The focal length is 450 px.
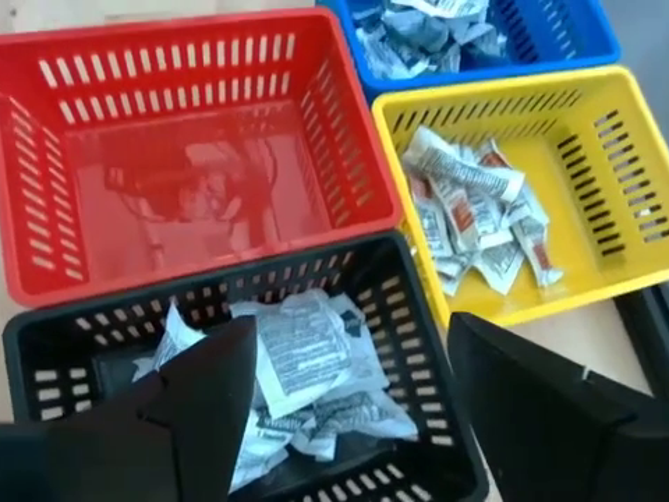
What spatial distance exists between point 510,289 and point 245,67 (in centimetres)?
18.4

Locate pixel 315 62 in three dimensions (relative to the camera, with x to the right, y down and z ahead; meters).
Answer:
(-0.010, -0.095, 0.228)

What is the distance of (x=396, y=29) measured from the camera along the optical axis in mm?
249

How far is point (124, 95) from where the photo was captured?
21.4 cm

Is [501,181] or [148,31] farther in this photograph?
[501,181]

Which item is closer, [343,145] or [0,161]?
[0,161]

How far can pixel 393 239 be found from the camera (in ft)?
0.625

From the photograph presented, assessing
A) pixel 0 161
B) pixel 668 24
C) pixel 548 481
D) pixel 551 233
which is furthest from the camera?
pixel 668 24

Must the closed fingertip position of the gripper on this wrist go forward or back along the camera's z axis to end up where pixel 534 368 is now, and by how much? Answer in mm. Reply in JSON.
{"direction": "back", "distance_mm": 34}

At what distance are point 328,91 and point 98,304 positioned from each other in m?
0.145

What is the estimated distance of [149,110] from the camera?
227 millimetres

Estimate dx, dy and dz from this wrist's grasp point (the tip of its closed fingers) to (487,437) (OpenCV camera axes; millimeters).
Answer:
(26, 17, -20)

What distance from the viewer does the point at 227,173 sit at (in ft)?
0.777

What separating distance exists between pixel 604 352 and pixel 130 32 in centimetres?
29.3

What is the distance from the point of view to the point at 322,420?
0.200m

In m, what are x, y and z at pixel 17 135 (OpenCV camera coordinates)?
(-0.128, -0.046, 0.173)

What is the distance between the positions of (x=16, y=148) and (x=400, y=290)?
16.6 cm

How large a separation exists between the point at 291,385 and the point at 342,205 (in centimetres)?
9.4

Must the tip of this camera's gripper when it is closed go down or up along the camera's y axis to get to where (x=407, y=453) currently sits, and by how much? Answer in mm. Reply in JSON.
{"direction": "down", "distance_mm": 73}

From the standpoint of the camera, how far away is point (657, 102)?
1507 mm

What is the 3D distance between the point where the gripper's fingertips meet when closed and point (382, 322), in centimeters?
10.4

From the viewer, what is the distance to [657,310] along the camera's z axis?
25.8cm

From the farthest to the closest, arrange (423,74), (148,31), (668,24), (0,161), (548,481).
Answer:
(668,24) > (423,74) > (148,31) > (0,161) > (548,481)

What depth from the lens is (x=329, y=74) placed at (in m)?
0.220

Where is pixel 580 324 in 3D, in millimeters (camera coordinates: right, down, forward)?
(140, 42, 265)

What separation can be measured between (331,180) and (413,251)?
0.065 m

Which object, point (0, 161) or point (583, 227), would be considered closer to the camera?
point (0, 161)
